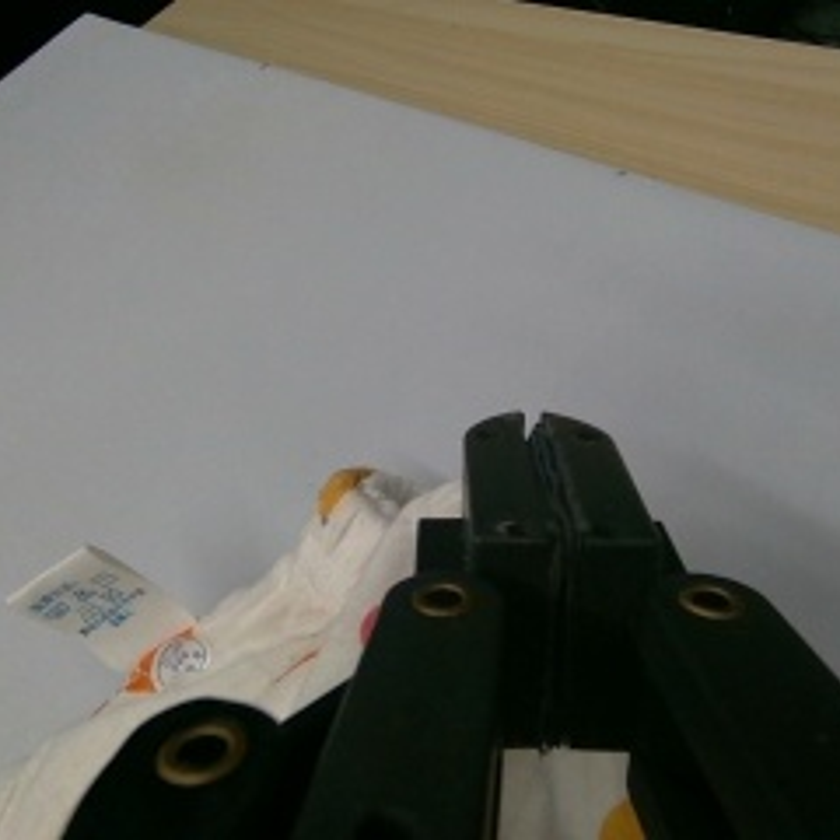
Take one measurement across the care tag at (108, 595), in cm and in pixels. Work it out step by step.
Real span ≈ 1.7 cm
Edges: (83, 638), (126, 566)
Apparent span = √((126 − 83)² + (638 − 566)²) = 84 px
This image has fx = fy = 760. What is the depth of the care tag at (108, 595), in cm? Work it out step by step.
Distance from the camera = focal length × real span ÷ apparent span = 760 × 1.7 ÷ 84 = 15.4 cm
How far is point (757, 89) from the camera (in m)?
0.26
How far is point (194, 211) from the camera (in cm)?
29.1
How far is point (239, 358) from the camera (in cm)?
23.2
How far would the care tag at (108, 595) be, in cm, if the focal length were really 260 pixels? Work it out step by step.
Distance from the camera = focal length × real span ÷ apparent span = 260 × 1.7 ÷ 84 = 5.3 cm
